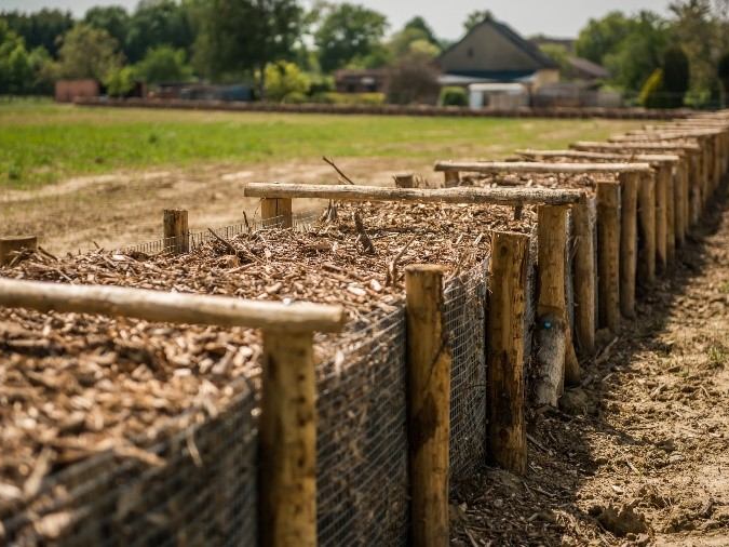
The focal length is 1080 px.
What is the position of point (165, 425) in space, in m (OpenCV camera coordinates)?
(-0.65, 0.50, 3.57)

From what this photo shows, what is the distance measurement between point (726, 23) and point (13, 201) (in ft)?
189

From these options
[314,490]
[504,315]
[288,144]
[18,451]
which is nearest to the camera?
[18,451]

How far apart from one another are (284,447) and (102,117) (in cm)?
5471

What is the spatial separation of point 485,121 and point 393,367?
50.5 meters

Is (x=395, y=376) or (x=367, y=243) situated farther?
(x=367, y=243)

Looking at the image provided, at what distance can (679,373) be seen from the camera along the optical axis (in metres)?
9.39

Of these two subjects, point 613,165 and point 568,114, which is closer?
point 613,165

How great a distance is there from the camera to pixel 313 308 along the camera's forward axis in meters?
4.14

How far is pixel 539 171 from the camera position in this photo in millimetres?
11357

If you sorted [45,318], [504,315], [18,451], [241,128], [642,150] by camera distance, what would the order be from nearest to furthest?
1. [18,451]
2. [45,318]
3. [504,315]
4. [642,150]
5. [241,128]

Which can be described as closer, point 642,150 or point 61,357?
point 61,357

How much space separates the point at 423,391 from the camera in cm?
555

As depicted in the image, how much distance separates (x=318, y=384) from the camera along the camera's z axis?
448 cm

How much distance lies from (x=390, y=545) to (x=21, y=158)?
23825mm

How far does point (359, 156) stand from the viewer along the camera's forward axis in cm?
3183

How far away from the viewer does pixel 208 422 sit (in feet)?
12.2

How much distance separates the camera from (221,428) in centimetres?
382

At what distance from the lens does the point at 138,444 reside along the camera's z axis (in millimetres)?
3472

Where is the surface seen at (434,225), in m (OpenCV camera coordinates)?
(0.59, -0.40, 9.03)

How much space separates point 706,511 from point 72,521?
15.2ft

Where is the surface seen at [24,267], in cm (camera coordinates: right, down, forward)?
(-203, -4, 645)

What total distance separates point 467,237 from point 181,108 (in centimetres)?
6357
